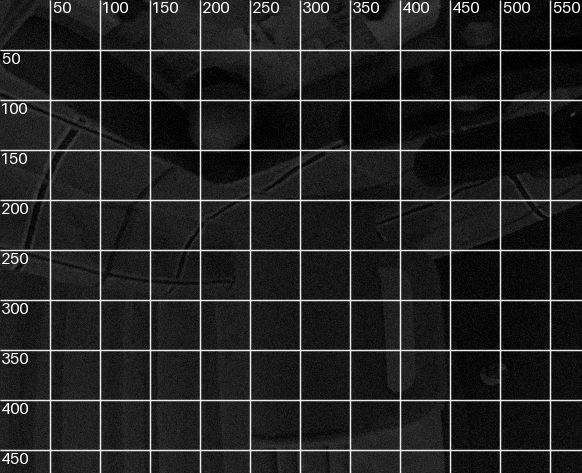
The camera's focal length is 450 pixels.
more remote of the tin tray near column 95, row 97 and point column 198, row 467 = point column 198, row 467
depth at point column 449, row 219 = 41.9 centimeters
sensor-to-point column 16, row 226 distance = 31.3 centimeters
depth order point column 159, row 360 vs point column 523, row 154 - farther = point column 159, row 360
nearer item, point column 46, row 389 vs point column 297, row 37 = point column 297, row 37
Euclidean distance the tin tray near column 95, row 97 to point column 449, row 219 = 34.5 centimeters
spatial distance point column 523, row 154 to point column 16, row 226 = 35.0 centimeters
